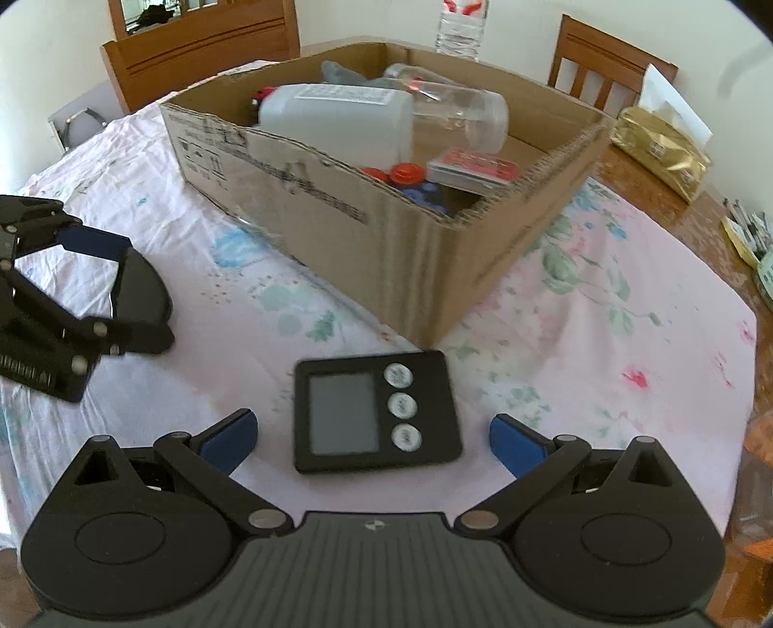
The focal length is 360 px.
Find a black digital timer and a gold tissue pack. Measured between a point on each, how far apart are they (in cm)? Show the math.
Black digital timer: at (374, 410), depth ≈ 14.6 cm
Gold tissue pack: at (648, 138), depth ≈ 28.4 cm
Difference across the image ≈ 41.2 cm
Depth difference = 28.4 − 14.6 = 13.8 cm
Straight-line distance = √(difference across the image² + depth difference²) = √(41.2² + 13.8²) = 43.4 cm
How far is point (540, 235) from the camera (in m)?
0.218
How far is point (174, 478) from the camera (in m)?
0.070
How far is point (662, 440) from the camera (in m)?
0.140
